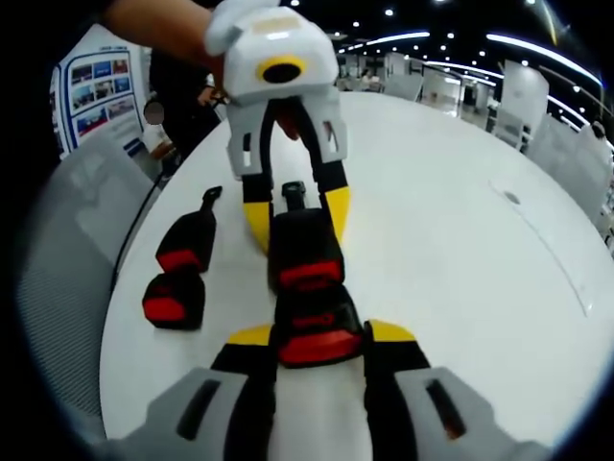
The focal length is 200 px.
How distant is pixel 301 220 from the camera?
0.164 metres

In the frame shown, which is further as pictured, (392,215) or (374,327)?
(392,215)

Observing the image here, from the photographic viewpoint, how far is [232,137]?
0.132 meters

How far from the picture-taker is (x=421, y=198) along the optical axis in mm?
224

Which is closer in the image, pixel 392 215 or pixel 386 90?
pixel 392 215

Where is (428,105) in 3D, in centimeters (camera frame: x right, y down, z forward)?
(311.9, -355.4, 400.9)

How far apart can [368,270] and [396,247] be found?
0.126 ft

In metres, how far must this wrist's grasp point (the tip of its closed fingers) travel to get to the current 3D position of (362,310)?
0.033

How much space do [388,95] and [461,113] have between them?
456.1cm

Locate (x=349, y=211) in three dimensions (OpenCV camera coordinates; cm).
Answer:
(3.8, -2.6, 21.2)

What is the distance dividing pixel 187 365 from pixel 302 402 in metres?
0.087

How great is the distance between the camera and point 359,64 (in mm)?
4092

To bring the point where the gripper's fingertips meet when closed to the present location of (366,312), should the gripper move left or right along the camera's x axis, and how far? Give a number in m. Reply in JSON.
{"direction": "right", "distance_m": 0.034}

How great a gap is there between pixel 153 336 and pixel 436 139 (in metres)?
0.624

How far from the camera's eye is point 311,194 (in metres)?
0.239

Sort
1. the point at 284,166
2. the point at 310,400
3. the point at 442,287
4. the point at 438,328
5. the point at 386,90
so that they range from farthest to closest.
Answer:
the point at 386,90, the point at 284,166, the point at 442,287, the point at 438,328, the point at 310,400

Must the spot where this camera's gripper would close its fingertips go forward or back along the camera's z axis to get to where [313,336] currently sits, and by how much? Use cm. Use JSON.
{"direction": "back", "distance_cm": 2.8}

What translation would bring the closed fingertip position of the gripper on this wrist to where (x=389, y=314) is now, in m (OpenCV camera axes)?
(0.050, -0.006, 0.004)

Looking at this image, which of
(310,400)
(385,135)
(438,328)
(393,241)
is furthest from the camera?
(385,135)

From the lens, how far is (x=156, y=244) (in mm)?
197

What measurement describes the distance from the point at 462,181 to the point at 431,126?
39.4 centimetres

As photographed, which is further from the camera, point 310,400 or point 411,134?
point 411,134

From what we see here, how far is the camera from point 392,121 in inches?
20.30

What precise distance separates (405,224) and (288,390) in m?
0.180

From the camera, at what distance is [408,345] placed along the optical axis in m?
0.074

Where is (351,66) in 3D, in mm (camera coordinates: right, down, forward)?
(1074, -4769, 4171)

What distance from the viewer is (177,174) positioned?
13.69 inches
